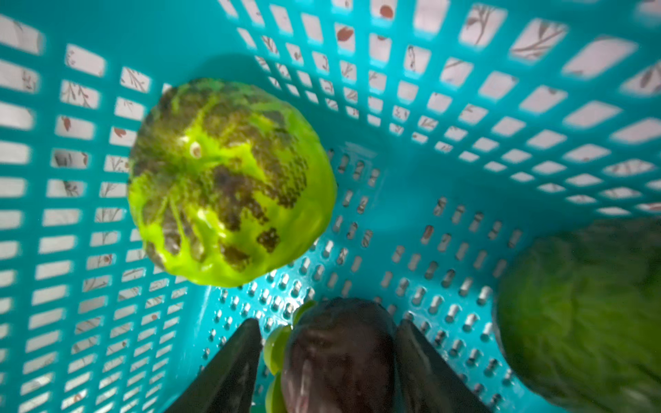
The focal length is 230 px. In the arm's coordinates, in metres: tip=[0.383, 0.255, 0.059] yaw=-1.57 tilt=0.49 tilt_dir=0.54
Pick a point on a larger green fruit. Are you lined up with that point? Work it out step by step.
Larger green fruit: pixel (232, 188)
Going straight down, the gripper lands at: (328, 335)
Error right in the picture ≈ -0.023 m
Error up in the picture ≈ 0.056 m
Picture right, in the arm's axes = (cos(yaw), sin(yaw)) = (cos(-1.57), sin(-1.57)) = (0.001, -1.000)
Picture up, in the arm's axes = (-sin(yaw), cos(yaw)) = (1.000, 0.001)
Move = error right * picture right + error up * picture up = -0.023 * (0.001, -1.000) + 0.056 * (1.000, 0.001) = (0.056, 0.023) m
Goal = tip + move = (0.383, 0.255) + (0.056, 0.023) = (0.439, 0.278) m
Length of the move = sqrt(0.056^2 + 0.023^2) = 0.061 m
Lined up (within 0.02 m)? 0.061 >= 0.02, so no
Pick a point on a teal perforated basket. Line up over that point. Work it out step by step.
Teal perforated basket: pixel (483, 114)
Going straight down, the gripper lands at: (328, 335)
Error right in the picture ≈ 0.053 m
Error up in the picture ≈ 0.080 m
Picture right, in the arm's axes = (cos(yaw), sin(yaw)) = (cos(-1.57), sin(-1.57)) = (0.001, -1.000)
Picture up, in the arm's axes = (-sin(yaw), cos(yaw)) = (1.000, 0.001)
Move = error right * picture right + error up * picture up = 0.053 * (0.001, -1.000) + 0.080 * (1.000, 0.001) = (0.080, -0.053) m
Goal = tip + move = (0.383, 0.255) + (0.080, -0.053) = (0.463, 0.202) m
Length of the move = sqrt(0.080^2 + (-0.053)^2) = 0.096 m
Lined up before moving (within 0.02 m)? 0.096 >= 0.02, so no
